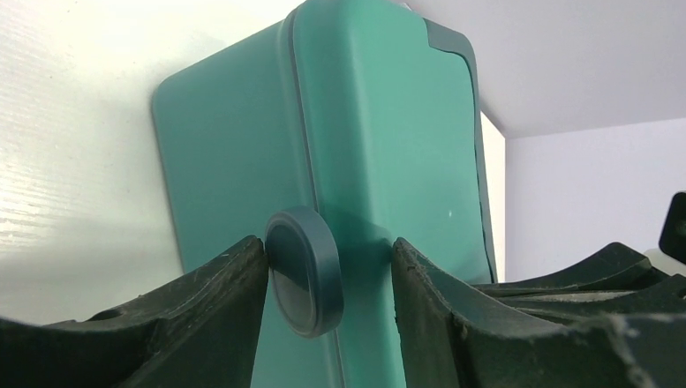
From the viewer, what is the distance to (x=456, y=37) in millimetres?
226

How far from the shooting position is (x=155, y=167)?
0.234 m

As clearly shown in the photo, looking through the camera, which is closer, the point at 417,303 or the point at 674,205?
the point at 417,303

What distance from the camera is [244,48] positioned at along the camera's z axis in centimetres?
17.8

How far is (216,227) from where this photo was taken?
20.9cm

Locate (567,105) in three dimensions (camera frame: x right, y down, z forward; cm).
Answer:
(44.3, -17.5, 75.8)

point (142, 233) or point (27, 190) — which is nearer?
point (27, 190)

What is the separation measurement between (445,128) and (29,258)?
0.717 ft

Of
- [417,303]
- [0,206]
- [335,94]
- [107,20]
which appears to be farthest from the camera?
[107,20]

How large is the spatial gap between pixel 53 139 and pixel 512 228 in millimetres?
914

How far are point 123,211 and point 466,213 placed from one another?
0.199 metres

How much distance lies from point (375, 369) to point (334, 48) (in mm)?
131

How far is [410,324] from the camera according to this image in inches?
3.95

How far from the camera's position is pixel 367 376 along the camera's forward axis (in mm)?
161

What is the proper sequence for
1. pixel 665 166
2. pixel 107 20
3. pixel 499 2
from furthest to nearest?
1. pixel 665 166
2. pixel 499 2
3. pixel 107 20

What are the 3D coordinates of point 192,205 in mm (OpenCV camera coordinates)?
(-88, 6, 221)

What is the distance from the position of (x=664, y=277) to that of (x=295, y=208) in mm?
208

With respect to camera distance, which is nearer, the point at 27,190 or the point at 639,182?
the point at 27,190

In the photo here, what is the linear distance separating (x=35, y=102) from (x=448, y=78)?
0.698 feet

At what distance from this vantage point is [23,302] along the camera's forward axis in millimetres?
178

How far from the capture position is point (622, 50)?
1.871 feet

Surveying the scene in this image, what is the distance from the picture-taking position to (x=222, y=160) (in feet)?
0.641

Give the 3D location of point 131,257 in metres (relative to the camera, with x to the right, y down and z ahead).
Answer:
(-0.123, 0.037, 0.219)
